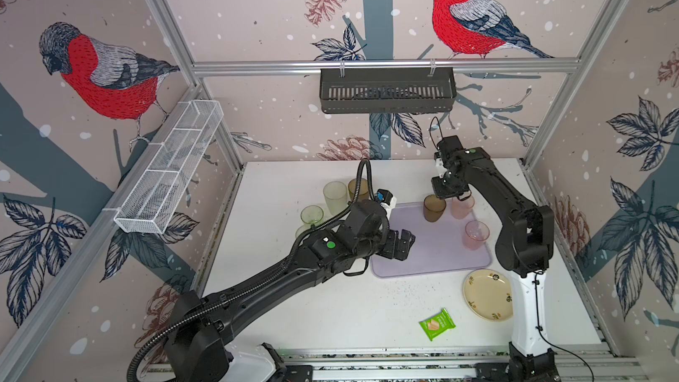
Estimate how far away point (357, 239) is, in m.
0.565
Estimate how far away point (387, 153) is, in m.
1.240
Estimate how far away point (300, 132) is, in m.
1.171
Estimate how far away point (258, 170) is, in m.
1.226
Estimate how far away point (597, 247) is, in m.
0.891
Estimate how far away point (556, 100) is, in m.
1.037
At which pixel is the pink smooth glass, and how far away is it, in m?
(472, 239), 0.922 m
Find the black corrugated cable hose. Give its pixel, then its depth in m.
(349, 207), 0.583 m
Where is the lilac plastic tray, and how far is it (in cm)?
(439, 247), 98.5 cm
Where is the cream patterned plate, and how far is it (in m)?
(487, 293), 0.873 m
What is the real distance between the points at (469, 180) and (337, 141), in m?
0.626
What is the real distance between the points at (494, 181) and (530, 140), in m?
0.659
